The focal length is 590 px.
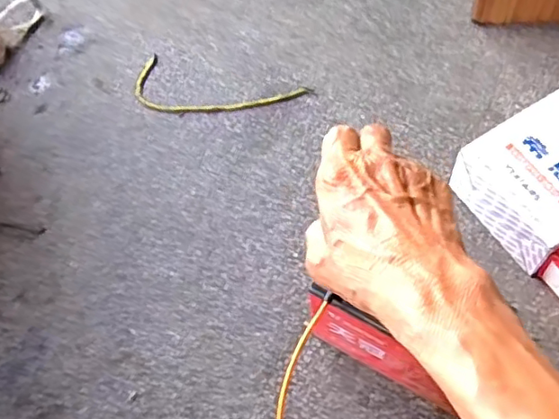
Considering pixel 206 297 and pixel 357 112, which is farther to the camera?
pixel 357 112

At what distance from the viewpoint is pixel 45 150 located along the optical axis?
2.841 feet

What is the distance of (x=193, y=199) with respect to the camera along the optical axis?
2.657ft

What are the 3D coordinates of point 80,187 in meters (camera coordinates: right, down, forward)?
(-0.275, -0.031, 0.836)

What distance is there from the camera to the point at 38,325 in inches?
29.47

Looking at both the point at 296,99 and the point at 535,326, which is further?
the point at 296,99

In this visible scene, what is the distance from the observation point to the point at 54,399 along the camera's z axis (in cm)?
70.6

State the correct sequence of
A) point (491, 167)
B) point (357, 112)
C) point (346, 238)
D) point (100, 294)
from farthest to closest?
1. point (357, 112)
2. point (100, 294)
3. point (491, 167)
4. point (346, 238)

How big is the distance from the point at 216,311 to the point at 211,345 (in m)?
0.042

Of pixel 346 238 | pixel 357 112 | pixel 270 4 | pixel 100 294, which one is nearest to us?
pixel 346 238

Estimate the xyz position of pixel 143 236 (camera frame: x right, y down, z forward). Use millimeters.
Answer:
(-179, 35, 792)

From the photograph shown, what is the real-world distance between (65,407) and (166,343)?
0.132 meters

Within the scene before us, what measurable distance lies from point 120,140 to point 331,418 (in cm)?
48.6

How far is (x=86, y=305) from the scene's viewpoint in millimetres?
759

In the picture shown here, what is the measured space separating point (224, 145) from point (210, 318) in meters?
0.250

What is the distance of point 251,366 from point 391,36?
53.9cm

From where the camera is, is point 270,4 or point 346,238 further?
point 270,4

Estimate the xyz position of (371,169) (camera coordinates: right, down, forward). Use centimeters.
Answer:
(4.8, -2.1, 31.0)

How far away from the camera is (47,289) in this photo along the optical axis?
768 mm

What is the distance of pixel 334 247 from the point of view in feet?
0.991

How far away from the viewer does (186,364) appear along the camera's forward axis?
71.2 cm

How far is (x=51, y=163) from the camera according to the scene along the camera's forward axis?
2.809 ft

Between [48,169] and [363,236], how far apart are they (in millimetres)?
675
